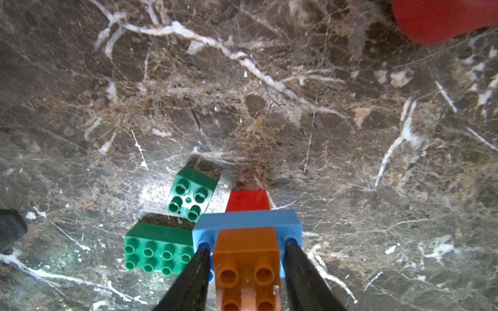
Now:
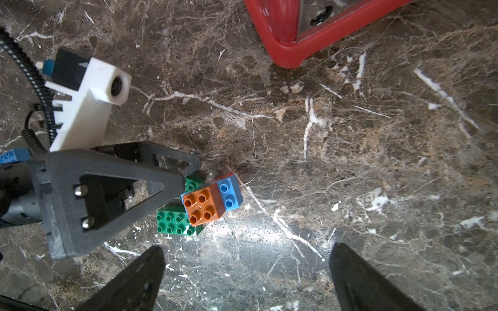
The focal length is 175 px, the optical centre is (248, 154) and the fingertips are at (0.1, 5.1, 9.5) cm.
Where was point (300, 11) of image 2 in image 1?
out of view
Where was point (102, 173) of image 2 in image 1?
out of view
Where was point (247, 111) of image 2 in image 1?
[309, 97]
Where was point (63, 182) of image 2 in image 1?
out of view
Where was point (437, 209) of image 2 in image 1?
[496, 263]
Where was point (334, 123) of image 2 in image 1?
[432, 146]
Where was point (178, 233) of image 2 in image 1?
[162, 272]
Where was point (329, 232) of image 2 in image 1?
[373, 275]
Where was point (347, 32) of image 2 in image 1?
out of view
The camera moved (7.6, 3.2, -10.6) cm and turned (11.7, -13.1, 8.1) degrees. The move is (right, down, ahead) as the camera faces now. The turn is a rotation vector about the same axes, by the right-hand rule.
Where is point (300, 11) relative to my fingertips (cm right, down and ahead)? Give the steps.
Same point in image 1: out of view, so can't triangulate
Depth: about 13.6 cm
Right of the camera: about 4.1 cm
Down from the camera: about -10.4 cm
From the fingertips = (right, down, depth) - fingertips = (4.1, -10.4, 13.6) - (0.1, 5.1, 9.5) = (4.0, -15.5, 4.1) cm
Between the fingers? no
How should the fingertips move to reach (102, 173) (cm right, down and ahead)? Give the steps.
Same point in image 1: out of view, so can't triangulate
Depth: about 12.0 cm
Right of the camera = (x - centre x) * depth / focal length = (102 - 248) * 12.0 / 175 = -10.0 cm
Down from the camera = (y - centre y) * depth / focal length = (173 - 154) * 12.0 / 175 = 1.3 cm
From the fingertips = (right, down, depth) - fingertips = (-10.0, 1.3, 12.0) - (0.1, 5.1, 9.5) = (-10.1, -3.8, 2.5) cm
Between the fingers? no
